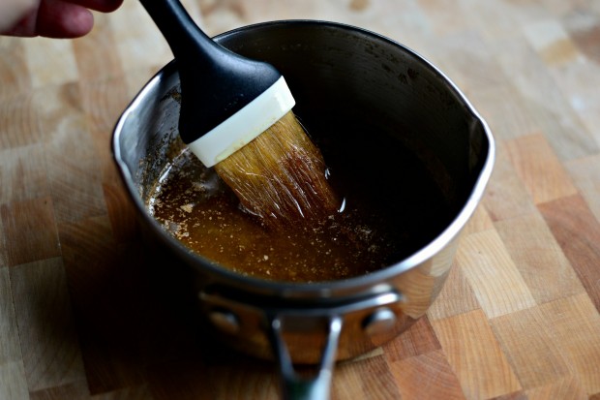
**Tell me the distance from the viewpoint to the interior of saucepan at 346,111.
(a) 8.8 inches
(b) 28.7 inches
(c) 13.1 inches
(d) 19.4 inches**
d

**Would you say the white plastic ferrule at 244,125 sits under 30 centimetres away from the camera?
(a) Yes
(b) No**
b

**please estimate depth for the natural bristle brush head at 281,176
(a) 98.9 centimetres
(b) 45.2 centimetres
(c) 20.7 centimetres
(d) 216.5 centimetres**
b

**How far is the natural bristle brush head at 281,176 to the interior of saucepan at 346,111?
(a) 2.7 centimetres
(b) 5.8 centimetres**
b

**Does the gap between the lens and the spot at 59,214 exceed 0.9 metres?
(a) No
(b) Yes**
a

